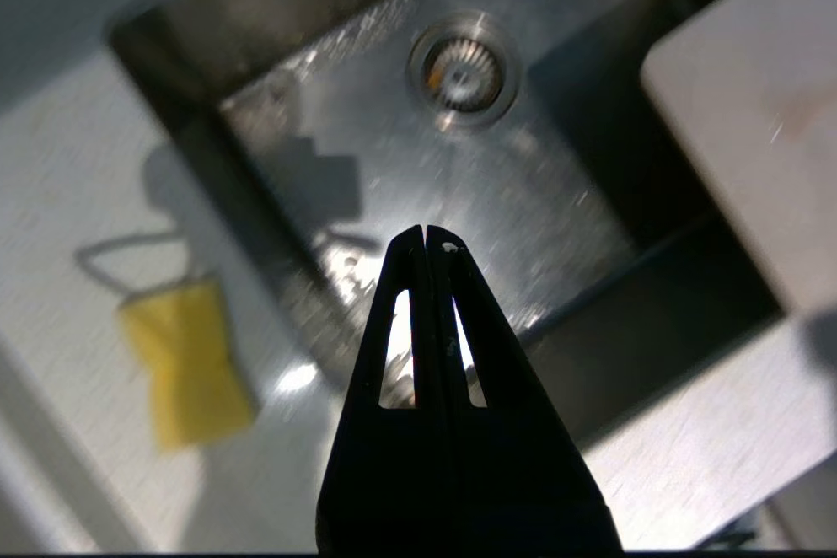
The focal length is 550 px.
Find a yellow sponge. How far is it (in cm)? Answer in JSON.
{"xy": [173, 320], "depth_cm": 34.5}
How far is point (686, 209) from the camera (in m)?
0.571
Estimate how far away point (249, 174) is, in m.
0.569
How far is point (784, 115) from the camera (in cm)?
36.5
